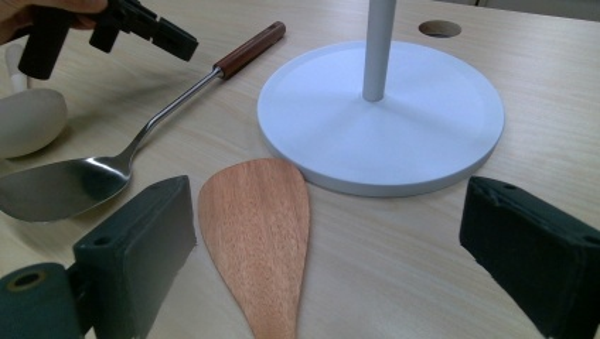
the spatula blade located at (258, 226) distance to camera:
0.195 m
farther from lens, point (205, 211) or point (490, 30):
Point (490, 30)
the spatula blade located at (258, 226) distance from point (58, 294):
0.144 m
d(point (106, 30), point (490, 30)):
0.405 m
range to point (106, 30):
0.275 m
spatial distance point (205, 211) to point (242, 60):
0.196 m
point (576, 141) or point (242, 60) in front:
Point (576, 141)
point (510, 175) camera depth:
0.211 m
